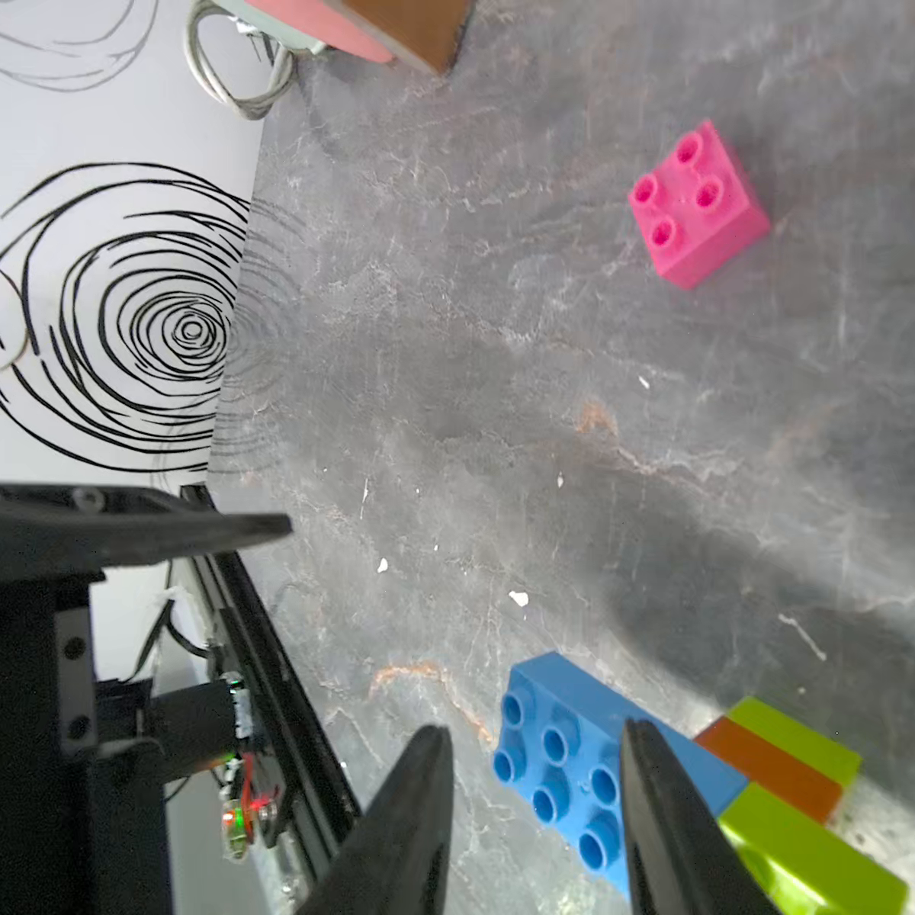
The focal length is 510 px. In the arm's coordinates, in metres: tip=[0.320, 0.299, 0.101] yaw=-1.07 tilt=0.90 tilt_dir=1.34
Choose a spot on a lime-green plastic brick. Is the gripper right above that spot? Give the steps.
Lime-green plastic brick: at (801, 741)
Where the gripper would land: (738, 648)
Gap right in the picture ≈ 0.020 m
Gap up in the picture ≈ -0.017 m
Picture right, in the arm's axes = (cos(yaw), sin(yaw)) = (cos(-1.07), sin(-1.07)) = (0.480, -0.877)
Picture up, in the arm's axes = (-sin(yaw), cos(yaw)) = (0.877, 0.480)
Move = gap right × picture right + gap up × picture up = 0.020 × (0.480, -0.877) + (-0.017) × (0.877, 0.480) = (-0.005, -0.026) m
Goal = tip + move = (0.320, 0.299) + (-0.005, -0.026) = (0.315, 0.273) m
Distance to move = √((-0.005)² + (-0.026)²) = 0.026 m
Lined up (within 0.02 m)? 0.026 ≥ 0.02, so no
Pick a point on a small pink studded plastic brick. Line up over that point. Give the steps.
Small pink studded plastic brick: at (694, 204)
Where the gripper would land: (738, 648)
Gap right in the picture ≈ 0.002 m
Gap up in the picture ≈ 0.124 m
Picture right, in the arm's axes = (cos(yaw), sin(yaw)) = (cos(-1.07), sin(-1.07)) = (0.480, -0.877)
Picture up, in the arm's axes = (-sin(yaw), cos(yaw)) = (0.877, 0.480)
Move = gap right × picture right + gap up × picture up = 0.002 × (0.480, -0.877) + 0.124 × (0.877, 0.480) = (0.110, 0.058) m
Goal = tip + move = (0.320, 0.299) + (0.110, 0.058) = (0.430, 0.357) m
Distance to move = √(0.110² + 0.058²) = 0.124 m
Lined up to begin with (within 0.02 m)? 0.124 ≥ 0.02, so no
